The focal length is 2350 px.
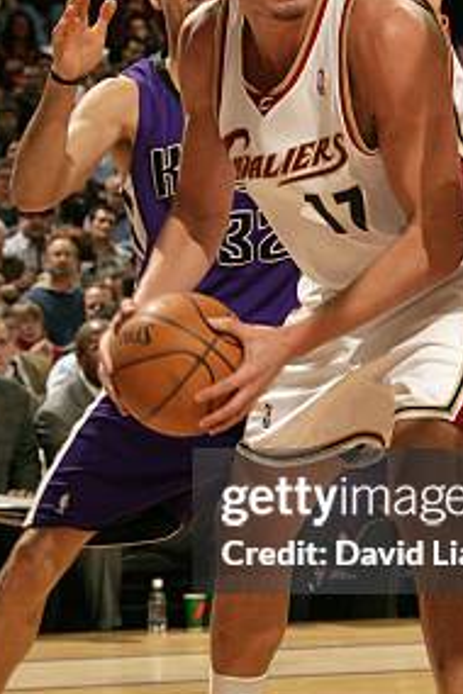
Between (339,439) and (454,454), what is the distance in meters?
0.35

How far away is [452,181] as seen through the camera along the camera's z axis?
4.42 metres

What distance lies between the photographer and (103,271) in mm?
13117

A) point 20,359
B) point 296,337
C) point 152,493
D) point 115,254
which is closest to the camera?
point 296,337

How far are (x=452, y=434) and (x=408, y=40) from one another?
778mm

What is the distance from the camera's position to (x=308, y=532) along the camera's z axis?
8.18m

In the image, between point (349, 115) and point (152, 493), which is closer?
point (349, 115)

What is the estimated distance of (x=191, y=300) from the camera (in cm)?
437

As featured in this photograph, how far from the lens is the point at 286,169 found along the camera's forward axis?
14.8ft

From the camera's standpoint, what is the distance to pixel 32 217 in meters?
13.8

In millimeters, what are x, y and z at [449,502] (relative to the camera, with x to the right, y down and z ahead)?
(418, 299, 4508)

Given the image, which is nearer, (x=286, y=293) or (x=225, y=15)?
(x=225, y=15)

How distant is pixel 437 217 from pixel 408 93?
0.25 meters

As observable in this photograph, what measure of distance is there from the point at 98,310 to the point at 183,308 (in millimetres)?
6809

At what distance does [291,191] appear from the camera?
4.55 meters

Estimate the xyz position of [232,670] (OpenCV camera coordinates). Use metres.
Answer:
(0.00, 0.73, 5.30)

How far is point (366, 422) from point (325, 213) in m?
0.47

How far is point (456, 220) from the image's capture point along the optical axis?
14.6 feet

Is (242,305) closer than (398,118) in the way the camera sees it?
No

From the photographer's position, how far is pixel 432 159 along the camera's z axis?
4.38m

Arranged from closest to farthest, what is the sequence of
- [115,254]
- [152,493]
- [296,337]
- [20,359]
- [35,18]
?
[296,337] → [152,493] → [20,359] → [115,254] → [35,18]

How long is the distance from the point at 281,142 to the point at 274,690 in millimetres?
3590

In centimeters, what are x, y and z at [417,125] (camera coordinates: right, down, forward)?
(35, -41, 434)
